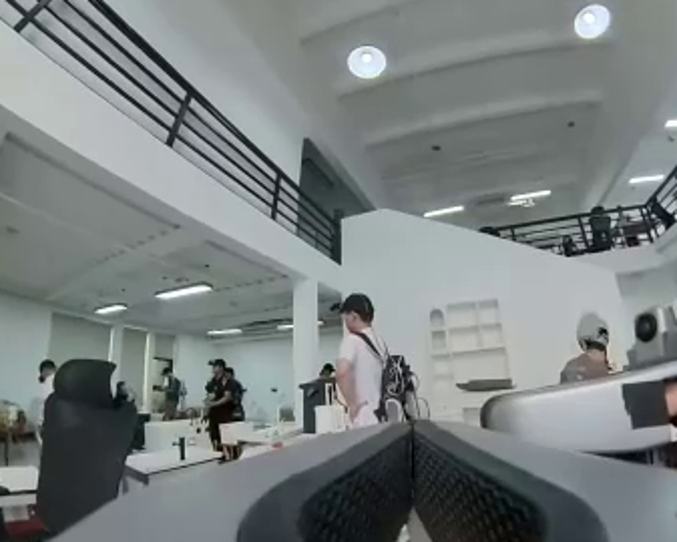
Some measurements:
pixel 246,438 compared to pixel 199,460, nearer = pixel 199,460
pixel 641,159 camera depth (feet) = 15.9
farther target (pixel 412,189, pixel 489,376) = pixel 412,189
